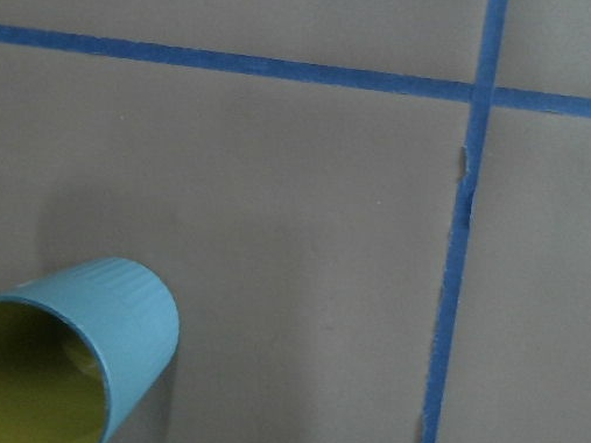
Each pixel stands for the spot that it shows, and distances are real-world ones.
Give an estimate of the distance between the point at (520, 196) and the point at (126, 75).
0.226m

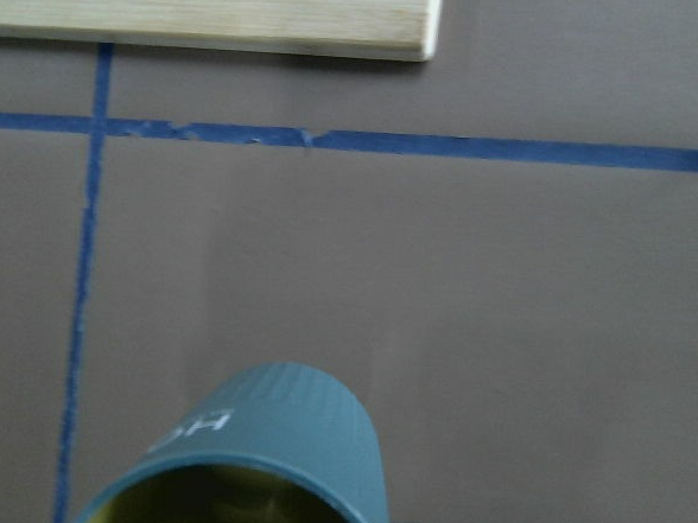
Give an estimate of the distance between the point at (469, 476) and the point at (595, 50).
0.205m

